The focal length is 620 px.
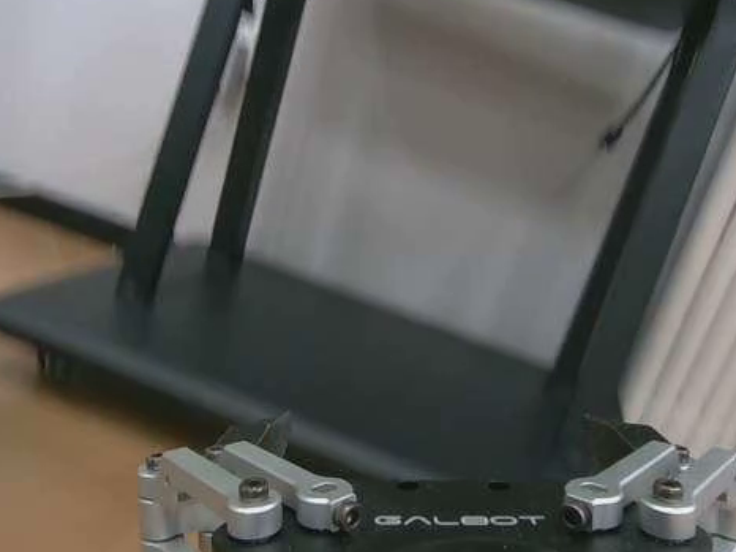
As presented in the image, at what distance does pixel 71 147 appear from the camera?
1041mm

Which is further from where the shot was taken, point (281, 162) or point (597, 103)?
point (281, 162)

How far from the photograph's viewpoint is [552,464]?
589mm

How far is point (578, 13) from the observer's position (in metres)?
0.831

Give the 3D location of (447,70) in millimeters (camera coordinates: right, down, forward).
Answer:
(113, -289, 871)

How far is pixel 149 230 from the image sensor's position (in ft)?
2.215

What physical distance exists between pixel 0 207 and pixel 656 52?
40.85 inches

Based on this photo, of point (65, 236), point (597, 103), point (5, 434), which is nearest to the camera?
point (5, 434)

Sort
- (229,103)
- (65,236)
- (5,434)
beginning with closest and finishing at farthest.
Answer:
(5,434), (229,103), (65,236)

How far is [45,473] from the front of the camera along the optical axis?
52.8 centimetres

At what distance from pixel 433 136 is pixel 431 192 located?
7.9 cm

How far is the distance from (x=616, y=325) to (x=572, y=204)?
12.67 inches

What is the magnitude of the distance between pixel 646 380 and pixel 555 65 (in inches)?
17.36

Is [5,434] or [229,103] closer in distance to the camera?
[5,434]

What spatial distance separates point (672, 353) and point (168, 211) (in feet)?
2.071

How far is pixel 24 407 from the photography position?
604 mm

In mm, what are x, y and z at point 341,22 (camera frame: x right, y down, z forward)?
(-36, -361, 892)

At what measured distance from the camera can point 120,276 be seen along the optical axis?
693mm

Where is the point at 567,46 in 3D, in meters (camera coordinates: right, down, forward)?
(0.272, -0.312, 0.828)

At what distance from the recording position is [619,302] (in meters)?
0.582

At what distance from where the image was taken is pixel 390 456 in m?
0.531

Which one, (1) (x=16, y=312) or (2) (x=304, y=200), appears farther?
(2) (x=304, y=200)

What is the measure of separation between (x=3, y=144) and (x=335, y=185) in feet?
1.904
